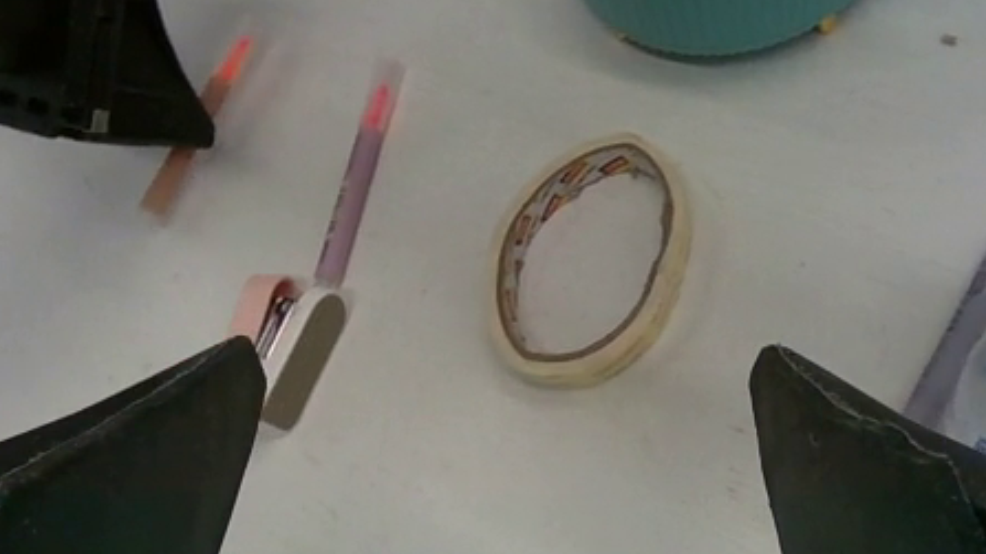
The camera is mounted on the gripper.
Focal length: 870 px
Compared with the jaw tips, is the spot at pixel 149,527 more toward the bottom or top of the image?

The spot at pixel 149,527 is nearer the bottom of the image than the jaw tips.

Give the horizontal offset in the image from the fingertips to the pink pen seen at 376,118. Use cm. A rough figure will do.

Roughly 7cm left.

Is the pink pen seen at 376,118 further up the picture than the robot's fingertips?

Yes.

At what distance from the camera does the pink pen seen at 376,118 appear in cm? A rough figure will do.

It's roughly 41cm from the lens.

